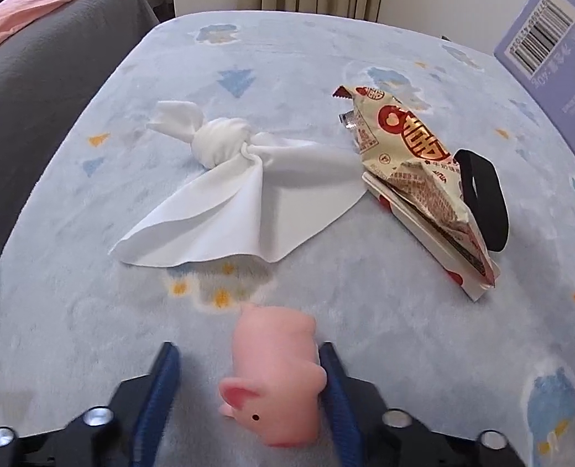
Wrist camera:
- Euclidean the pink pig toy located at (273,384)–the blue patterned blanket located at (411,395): 0.07 m
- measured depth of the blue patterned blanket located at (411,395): 0.12 m
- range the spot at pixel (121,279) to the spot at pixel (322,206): 0.10 m
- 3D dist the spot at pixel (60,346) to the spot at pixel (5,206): 0.39 m
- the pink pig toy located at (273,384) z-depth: 0.09 m
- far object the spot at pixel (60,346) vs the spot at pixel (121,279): The spot at pixel (121,279)
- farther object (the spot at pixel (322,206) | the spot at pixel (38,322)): The spot at pixel (322,206)
